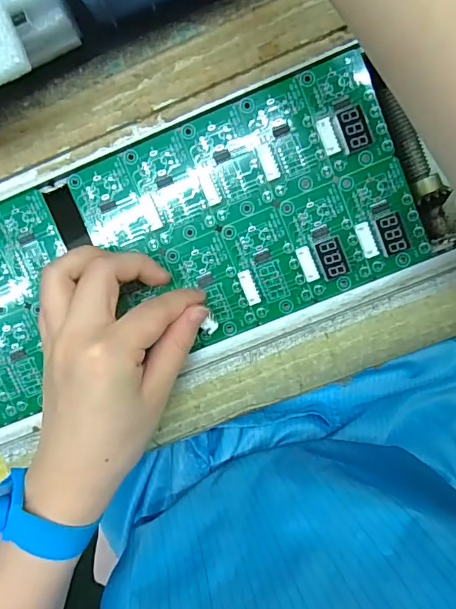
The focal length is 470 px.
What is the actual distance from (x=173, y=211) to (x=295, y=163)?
0.254 ft

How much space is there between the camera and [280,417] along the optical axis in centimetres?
41.5

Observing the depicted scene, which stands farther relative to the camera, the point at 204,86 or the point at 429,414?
the point at 429,414

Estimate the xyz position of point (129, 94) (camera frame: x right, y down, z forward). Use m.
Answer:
(-0.056, -0.118, 0.266)

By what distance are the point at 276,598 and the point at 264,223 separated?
0.657 ft

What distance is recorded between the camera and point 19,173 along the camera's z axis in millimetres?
276

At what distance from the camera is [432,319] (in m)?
0.277

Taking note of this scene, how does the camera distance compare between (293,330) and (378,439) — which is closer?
(293,330)

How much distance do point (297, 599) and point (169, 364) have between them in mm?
132

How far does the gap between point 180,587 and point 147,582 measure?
0.074ft

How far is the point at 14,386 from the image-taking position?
0.991 feet

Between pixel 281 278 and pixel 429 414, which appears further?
pixel 429 414

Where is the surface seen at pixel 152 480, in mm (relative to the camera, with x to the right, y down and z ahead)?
(-70, 164, 443)

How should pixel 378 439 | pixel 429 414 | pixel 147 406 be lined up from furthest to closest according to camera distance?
1. pixel 429 414
2. pixel 378 439
3. pixel 147 406

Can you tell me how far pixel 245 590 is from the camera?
0.250 meters

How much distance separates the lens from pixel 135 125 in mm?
271

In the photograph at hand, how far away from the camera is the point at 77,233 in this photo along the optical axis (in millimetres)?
290

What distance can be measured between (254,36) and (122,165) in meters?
0.103

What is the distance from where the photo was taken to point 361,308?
27.9cm

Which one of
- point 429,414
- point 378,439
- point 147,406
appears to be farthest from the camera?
point 429,414

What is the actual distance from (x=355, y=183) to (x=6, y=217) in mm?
211

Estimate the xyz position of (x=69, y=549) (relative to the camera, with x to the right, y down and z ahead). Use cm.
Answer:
(-8.2, 12.7, 24.6)

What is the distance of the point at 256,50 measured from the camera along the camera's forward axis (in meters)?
0.261
